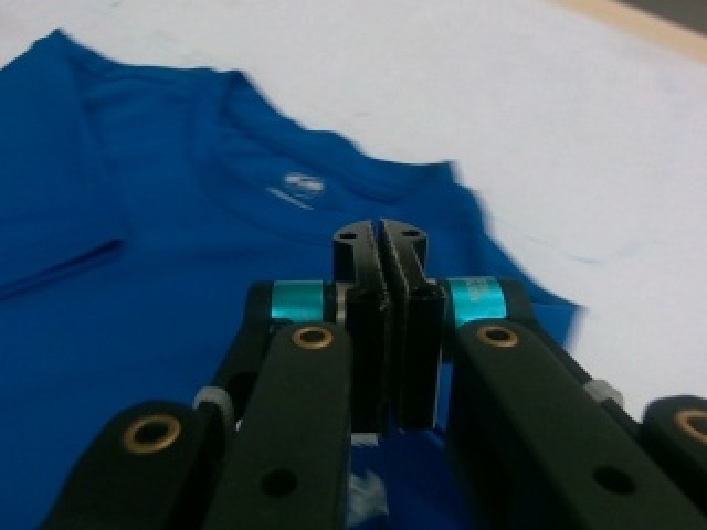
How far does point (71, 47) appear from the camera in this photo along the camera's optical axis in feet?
0.781

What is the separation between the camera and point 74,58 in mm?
238

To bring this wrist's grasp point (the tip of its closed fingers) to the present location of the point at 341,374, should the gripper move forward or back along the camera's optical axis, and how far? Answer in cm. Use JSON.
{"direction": "back", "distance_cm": 4.6}

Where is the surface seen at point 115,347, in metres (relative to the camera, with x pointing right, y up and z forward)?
(-0.090, -0.031, 0.176)

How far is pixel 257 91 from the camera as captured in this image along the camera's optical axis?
0.247m

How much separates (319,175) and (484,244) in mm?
81

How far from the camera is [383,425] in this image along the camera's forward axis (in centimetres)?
9.2

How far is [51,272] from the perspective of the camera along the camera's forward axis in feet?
0.613

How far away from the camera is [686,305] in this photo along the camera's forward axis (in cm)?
22.2

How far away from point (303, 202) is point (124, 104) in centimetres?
10.8

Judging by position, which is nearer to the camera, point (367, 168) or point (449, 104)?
point (367, 168)

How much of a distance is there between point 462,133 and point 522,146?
1.29 inches

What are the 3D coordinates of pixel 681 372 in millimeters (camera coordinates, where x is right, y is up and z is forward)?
(135, -44, 205)

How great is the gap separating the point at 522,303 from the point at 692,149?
0.843ft

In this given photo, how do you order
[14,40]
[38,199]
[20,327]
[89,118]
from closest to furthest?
[20,327] < [38,199] < [89,118] < [14,40]

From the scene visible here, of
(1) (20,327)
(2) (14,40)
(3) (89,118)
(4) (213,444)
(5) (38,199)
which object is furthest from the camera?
(2) (14,40)

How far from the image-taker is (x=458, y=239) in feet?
0.693

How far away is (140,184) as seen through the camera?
0.213 m

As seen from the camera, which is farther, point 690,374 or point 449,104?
point 449,104

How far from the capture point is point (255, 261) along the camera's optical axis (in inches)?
7.89

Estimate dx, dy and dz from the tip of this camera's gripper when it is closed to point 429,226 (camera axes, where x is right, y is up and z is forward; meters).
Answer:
(0.031, 0.023, 0.101)

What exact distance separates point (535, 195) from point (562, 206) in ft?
0.045

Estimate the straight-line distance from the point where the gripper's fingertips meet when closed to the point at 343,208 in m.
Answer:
0.107

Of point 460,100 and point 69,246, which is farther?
point 460,100

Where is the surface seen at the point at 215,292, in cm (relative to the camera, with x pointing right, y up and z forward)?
(-5.6, -1.1, 19.2)

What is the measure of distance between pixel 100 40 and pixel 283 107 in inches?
4.57

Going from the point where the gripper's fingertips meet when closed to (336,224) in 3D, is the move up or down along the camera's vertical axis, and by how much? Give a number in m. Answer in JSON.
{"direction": "up", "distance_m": 0.024}
